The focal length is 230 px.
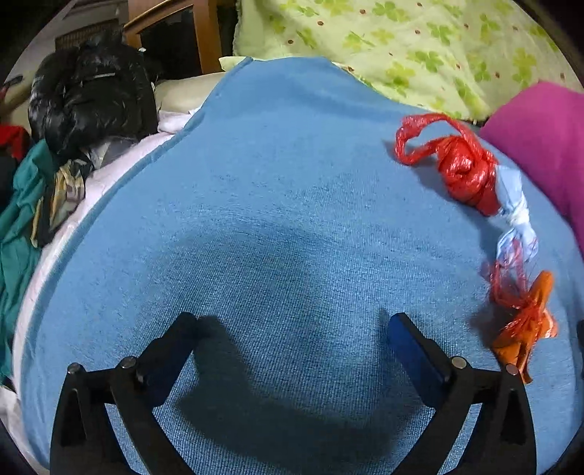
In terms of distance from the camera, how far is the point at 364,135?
0.238m

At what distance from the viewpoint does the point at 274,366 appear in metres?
0.093

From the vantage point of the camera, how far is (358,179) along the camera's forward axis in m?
0.178

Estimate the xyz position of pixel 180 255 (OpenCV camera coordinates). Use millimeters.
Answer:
(-74, 3, 136)

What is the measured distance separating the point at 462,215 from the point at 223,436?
0.733 feet

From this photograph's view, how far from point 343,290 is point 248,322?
2.07 inches

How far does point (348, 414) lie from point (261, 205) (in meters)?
0.143

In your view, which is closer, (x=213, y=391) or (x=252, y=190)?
(x=213, y=391)

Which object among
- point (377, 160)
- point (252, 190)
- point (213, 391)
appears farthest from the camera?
point (377, 160)

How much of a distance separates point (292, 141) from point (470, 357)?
25.1cm

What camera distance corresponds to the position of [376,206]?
0.514 feet

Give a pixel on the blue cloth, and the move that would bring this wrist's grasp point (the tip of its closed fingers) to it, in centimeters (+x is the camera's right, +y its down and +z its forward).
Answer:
(277,227), offset (-0.9, -5.0, 1.6)

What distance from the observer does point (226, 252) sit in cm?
13.6

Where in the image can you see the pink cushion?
(548,146)

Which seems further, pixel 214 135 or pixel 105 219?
pixel 214 135

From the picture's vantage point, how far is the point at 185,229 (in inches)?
5.95

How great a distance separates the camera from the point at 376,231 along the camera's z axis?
14.2 centimetres

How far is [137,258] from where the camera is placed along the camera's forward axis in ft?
0.447

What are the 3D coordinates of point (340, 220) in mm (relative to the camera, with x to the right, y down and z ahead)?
(33, -21, 149)
